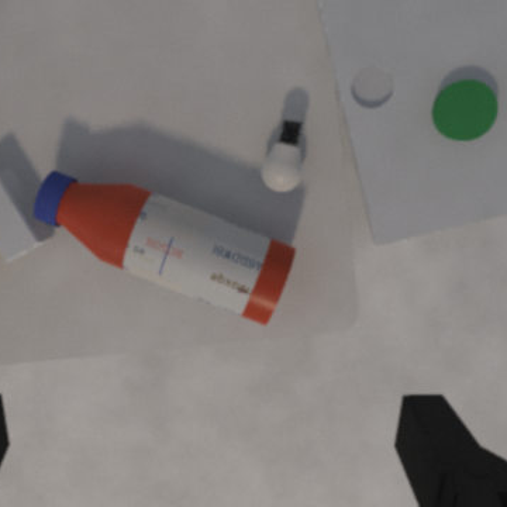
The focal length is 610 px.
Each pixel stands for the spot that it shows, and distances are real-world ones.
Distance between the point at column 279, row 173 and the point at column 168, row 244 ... 0.072 m
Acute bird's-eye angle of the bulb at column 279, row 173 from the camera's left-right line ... 78°
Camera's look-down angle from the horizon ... 78°
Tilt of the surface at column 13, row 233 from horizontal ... 0°
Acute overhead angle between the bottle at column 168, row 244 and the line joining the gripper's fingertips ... 20°
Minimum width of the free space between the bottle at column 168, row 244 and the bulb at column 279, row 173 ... 0.026 m
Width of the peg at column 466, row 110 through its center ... 0.031 m
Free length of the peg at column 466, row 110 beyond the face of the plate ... 0.007 m
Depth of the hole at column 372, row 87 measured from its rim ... 0.004 m
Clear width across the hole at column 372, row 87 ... 0.022 m
